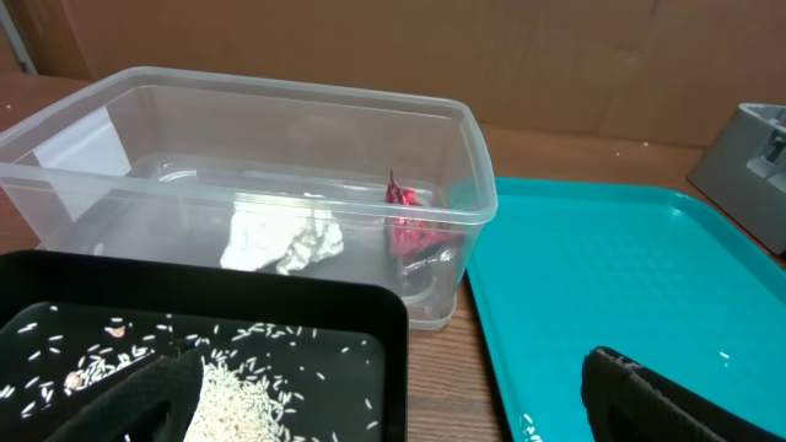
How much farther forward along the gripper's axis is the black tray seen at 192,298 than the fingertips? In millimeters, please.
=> 148
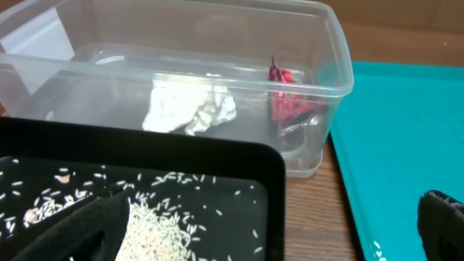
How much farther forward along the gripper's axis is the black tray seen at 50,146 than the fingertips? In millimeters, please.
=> 148
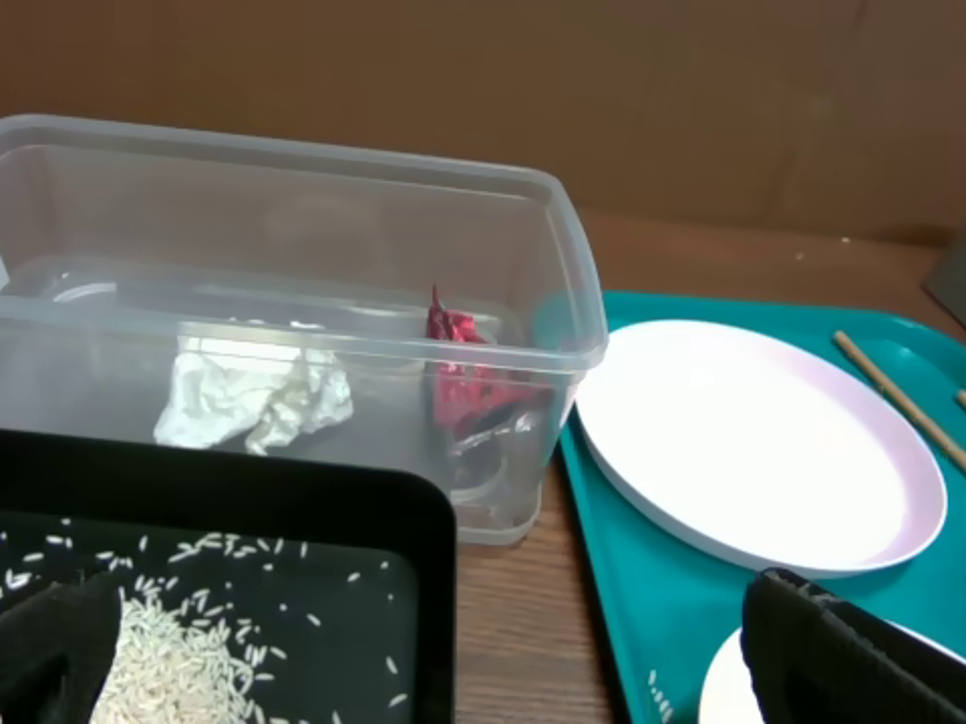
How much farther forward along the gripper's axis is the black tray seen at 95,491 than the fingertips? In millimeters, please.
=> 147
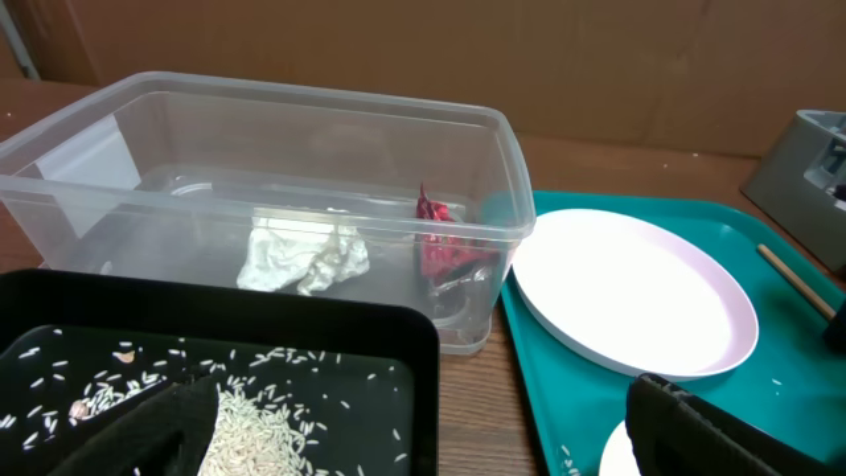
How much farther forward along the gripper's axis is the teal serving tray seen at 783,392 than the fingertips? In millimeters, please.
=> 148
